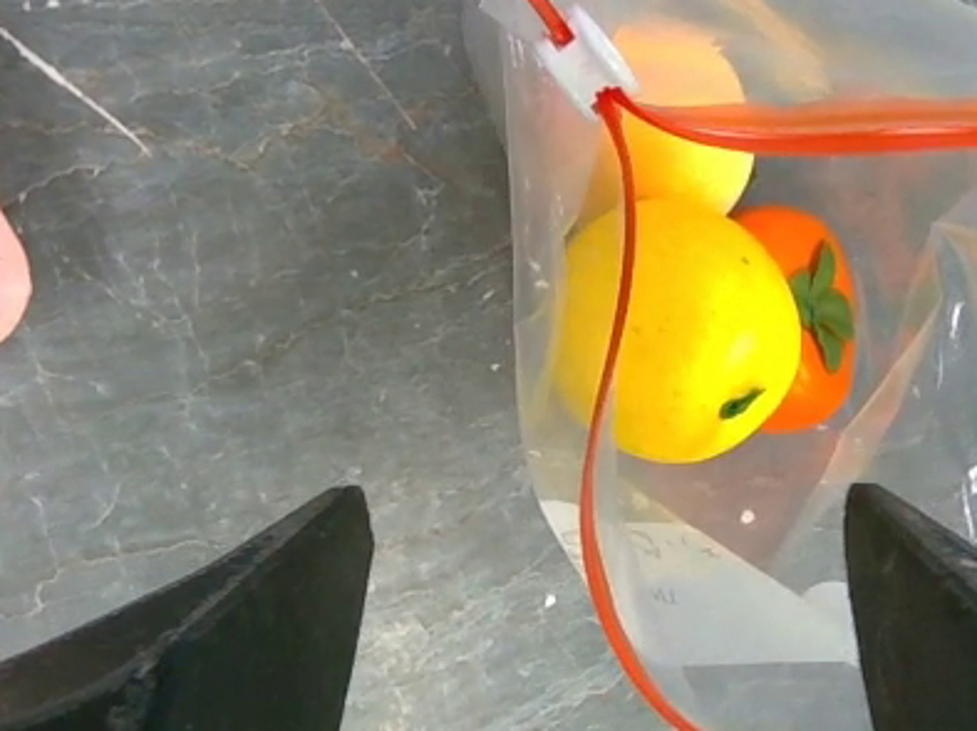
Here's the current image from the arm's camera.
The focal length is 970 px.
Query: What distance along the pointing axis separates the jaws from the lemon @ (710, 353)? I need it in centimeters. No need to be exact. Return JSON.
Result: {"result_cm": 10}
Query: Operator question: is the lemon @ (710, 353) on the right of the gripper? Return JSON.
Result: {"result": true}
